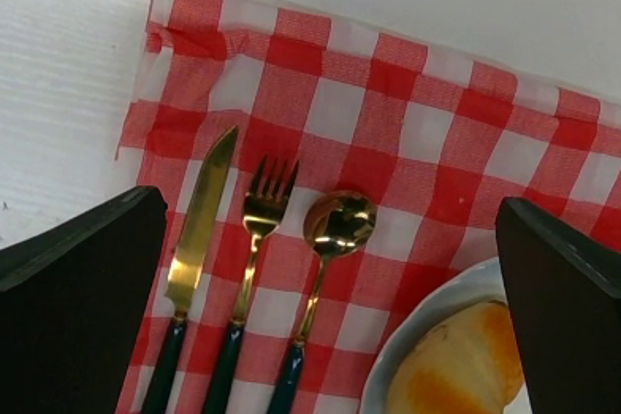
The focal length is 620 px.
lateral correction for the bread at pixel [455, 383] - 2.2 in to the right
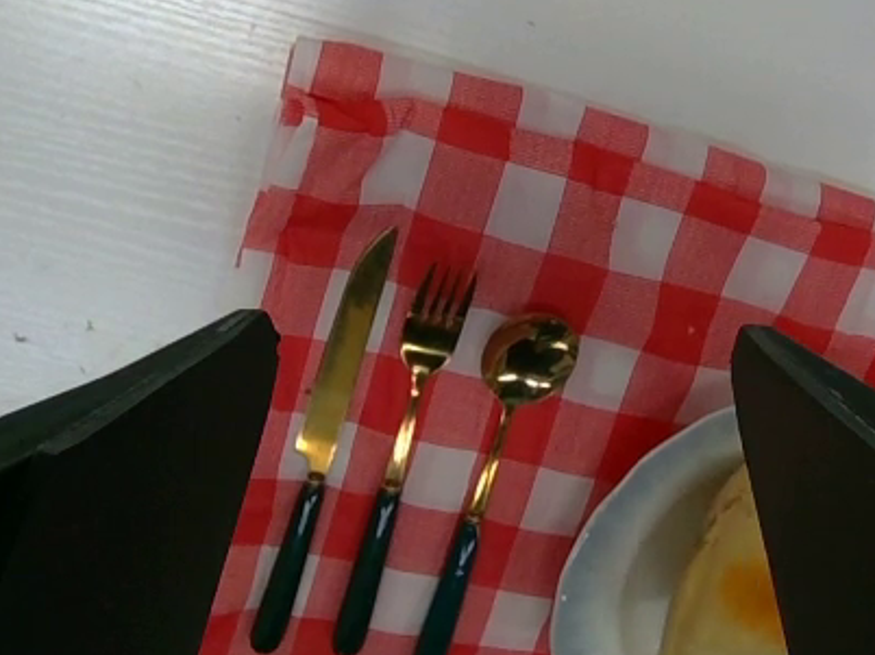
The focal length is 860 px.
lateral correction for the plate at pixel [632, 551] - 1.9 in to the right
